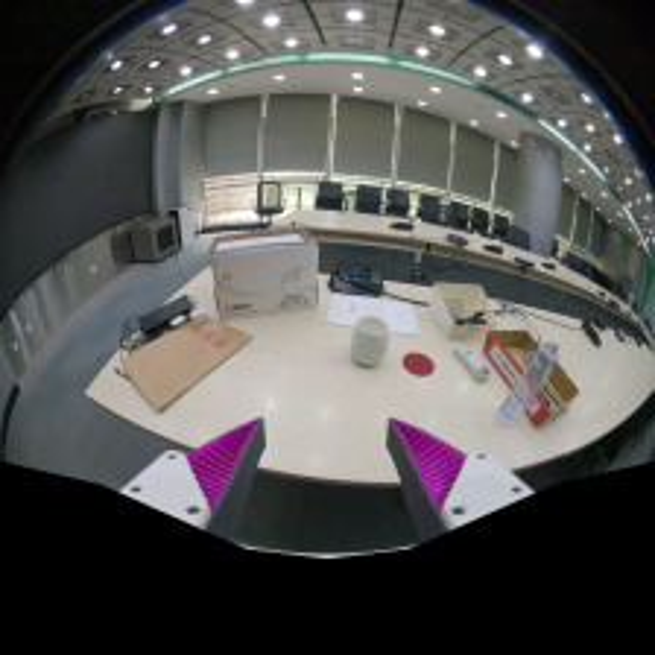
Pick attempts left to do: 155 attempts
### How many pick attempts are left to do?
155 attempts

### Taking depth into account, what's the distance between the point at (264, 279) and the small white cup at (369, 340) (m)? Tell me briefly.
Straight line: 0.357 meters.

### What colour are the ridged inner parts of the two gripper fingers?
Magenta or purple

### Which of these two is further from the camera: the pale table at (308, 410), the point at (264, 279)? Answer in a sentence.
I'd go with the point at (264, 279).

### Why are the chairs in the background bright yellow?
The chairs in the background are not yellow; they are black or very dark.

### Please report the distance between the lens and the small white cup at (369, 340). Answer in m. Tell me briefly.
Depth: 0.582 meters.

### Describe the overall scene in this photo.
A wide fisheye view shows a conference-style room with rows of ceiling lights, window blinds and a long curved table lined with chairs. In the foreground, a gripper reaches toward a light tabletop holding boxes, a cup-like container, papers, a flat brown envelope-like item and some dark electronics.

